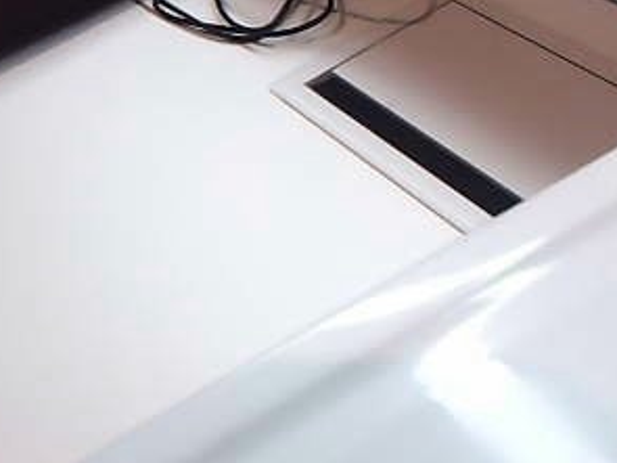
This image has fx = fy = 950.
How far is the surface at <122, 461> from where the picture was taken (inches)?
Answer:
12.4 in
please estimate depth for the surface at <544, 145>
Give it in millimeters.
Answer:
393 mm
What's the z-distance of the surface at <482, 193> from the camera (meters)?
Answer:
0.380 m
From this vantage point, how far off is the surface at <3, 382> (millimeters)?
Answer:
355 mm
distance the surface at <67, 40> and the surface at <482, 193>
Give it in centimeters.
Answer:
25.1 cm
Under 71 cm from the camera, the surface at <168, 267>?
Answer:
yep
